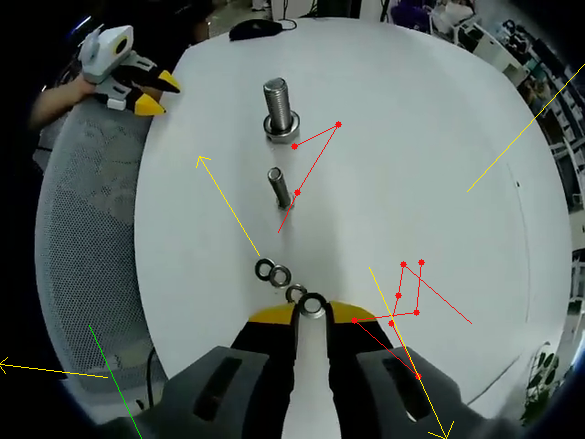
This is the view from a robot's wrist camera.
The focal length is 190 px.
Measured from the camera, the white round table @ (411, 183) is eighteen centimetres away.
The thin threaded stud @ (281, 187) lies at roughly thirteen centimetres from the camera.
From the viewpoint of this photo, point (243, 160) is nineteen centimetres away.
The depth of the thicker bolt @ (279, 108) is fourteen centimetres.
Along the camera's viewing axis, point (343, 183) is eighteen centimetres out.
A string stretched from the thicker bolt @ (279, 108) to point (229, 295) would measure seventeen centimetres.
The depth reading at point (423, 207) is seventeen centimetres.
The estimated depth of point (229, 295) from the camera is sixteen centimetres.
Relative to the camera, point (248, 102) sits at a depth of twenty centimetres.
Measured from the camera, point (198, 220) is seventeen centimetres away.
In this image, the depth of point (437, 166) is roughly eighteen centimetres.
